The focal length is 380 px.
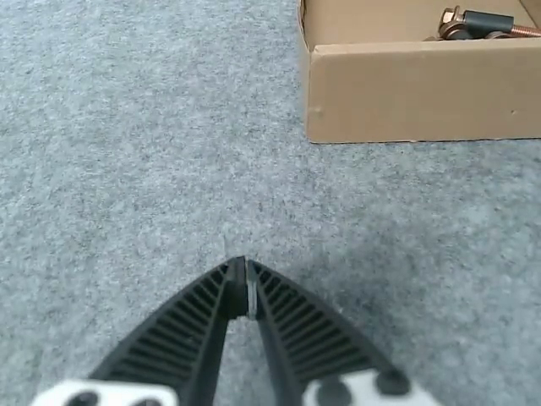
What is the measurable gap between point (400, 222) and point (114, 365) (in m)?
0.169

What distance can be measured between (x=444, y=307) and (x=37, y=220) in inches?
8.96

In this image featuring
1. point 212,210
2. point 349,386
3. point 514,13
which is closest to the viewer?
point 349,386

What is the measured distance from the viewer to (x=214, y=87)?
0.934 feet

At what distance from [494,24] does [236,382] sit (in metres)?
0.299

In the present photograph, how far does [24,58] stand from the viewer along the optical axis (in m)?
0.319

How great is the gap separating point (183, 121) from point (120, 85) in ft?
0.217

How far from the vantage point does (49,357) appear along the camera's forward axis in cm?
18.2

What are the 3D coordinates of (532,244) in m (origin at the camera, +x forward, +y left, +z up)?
(0.200, -0.138, -0.022)

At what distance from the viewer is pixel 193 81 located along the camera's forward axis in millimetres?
290

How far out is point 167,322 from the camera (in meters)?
0.098

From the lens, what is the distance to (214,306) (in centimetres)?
10.7

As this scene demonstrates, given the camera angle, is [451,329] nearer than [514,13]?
Yes

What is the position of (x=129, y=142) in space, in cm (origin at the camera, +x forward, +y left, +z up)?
(25.7, 9.3, 4.1)

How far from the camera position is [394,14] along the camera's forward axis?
0.321 meters

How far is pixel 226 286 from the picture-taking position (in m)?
0.118

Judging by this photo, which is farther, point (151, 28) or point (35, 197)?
point (151, 28)

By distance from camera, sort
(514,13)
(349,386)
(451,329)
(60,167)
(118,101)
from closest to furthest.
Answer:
(349,386)
(451,329)
(60,167)
(118,101)
(514,13)

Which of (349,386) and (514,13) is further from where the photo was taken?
(514,13)

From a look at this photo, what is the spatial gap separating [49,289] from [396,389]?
188 millimetres

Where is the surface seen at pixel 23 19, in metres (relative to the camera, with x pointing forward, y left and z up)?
(0.357, 0.231, 0.173)

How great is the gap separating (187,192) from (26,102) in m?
0.158

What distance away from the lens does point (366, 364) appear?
0.269ft
